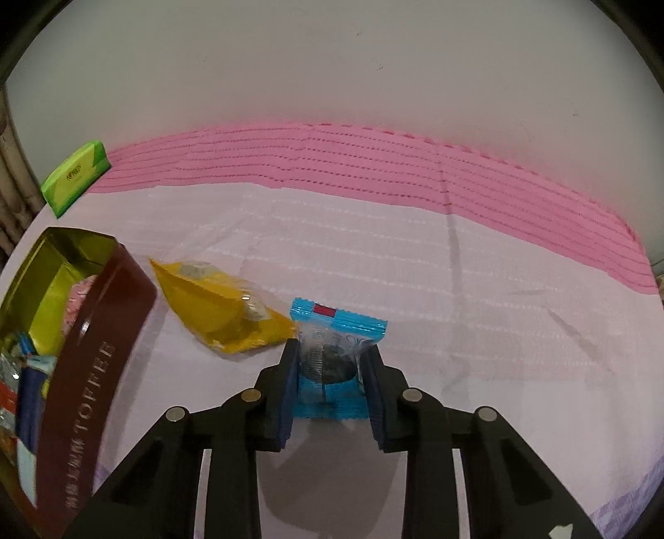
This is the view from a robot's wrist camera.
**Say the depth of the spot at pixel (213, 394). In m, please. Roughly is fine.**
Roughly 0.11 m.

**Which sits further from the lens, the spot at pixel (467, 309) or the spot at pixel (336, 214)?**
The spot at pixel (336, 214).

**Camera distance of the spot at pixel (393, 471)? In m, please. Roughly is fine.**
Roughly 0.09 m.

